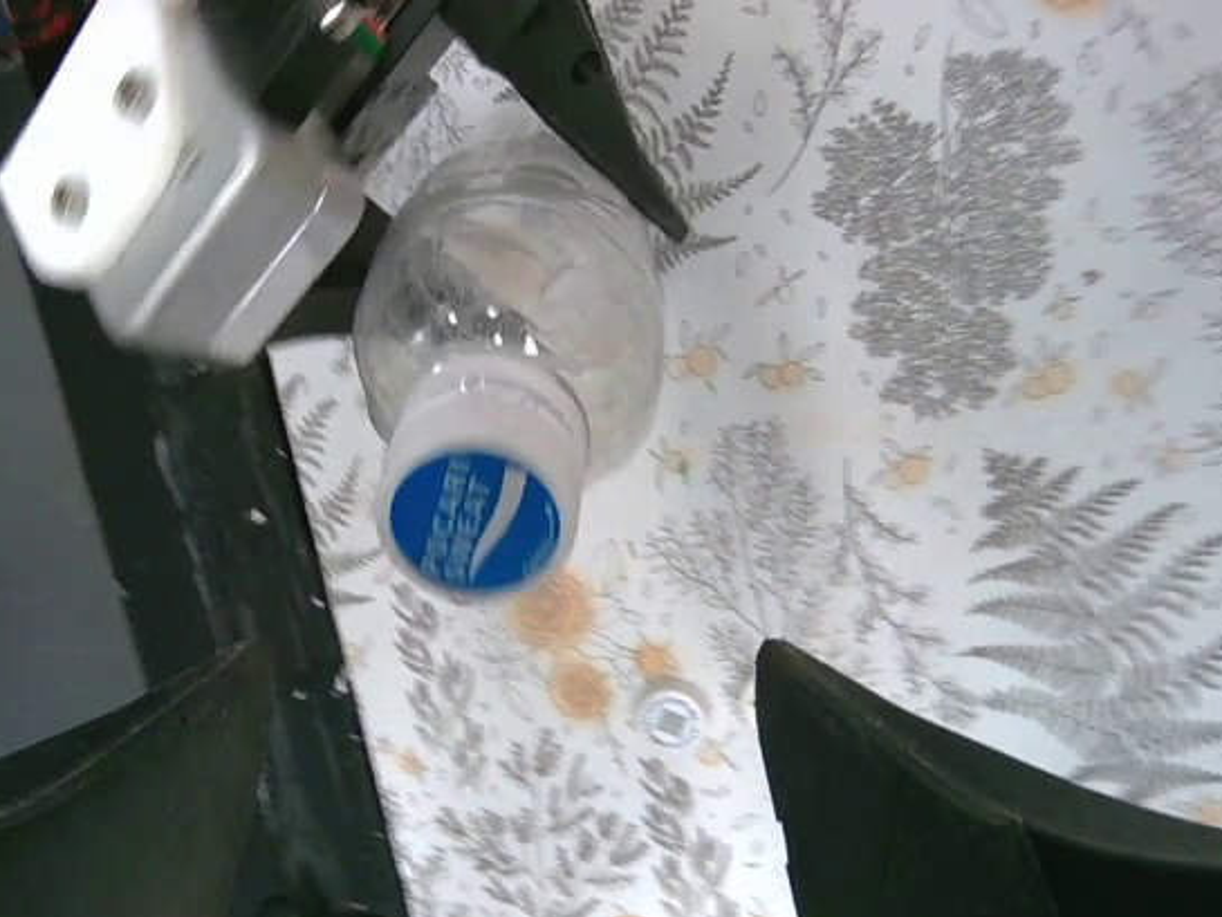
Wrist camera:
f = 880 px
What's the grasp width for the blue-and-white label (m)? 0.024 m
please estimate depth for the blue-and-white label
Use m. 0.125 m
